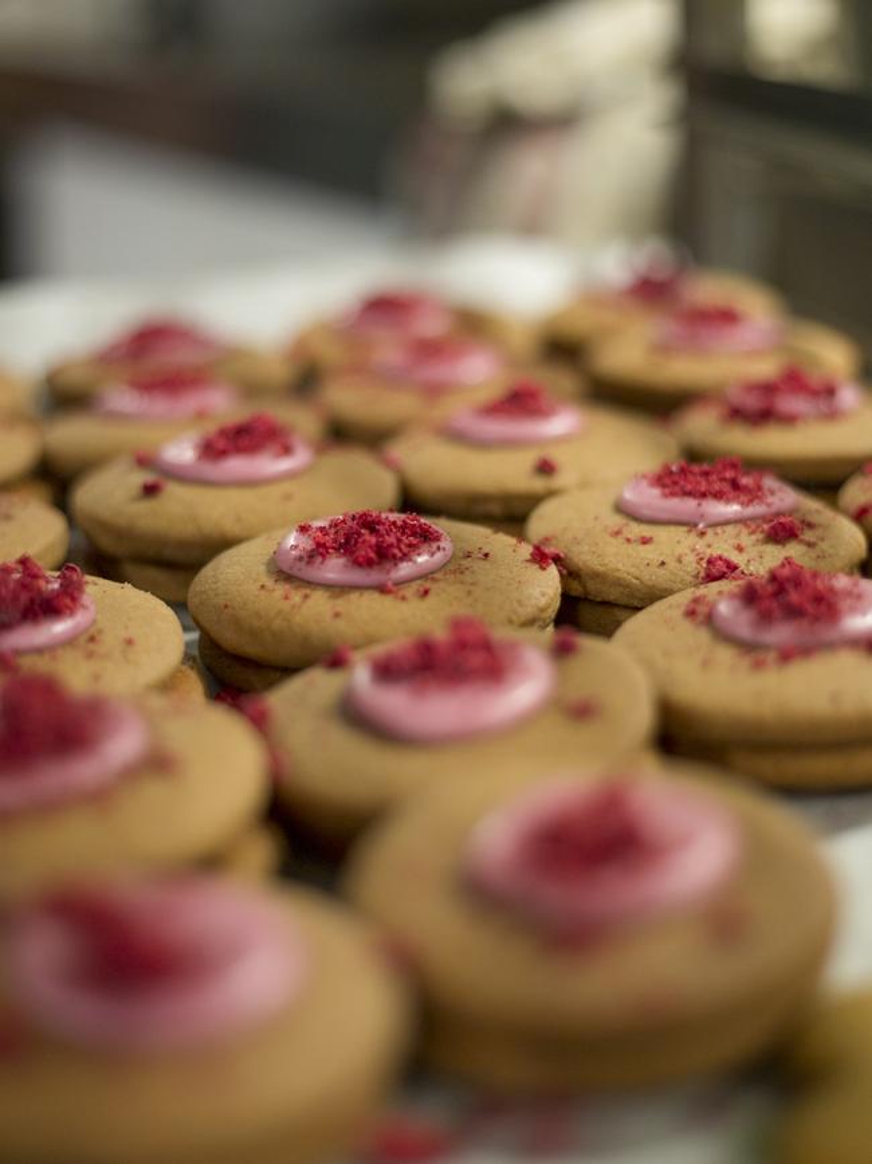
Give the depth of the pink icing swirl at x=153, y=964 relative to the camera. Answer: 11 inches
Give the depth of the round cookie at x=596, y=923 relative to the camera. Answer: 12 inches
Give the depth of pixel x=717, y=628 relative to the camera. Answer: 16 inches
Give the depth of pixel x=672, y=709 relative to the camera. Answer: 15 inches
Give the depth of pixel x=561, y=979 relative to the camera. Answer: 12 inches
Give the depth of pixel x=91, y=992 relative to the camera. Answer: 11 inches
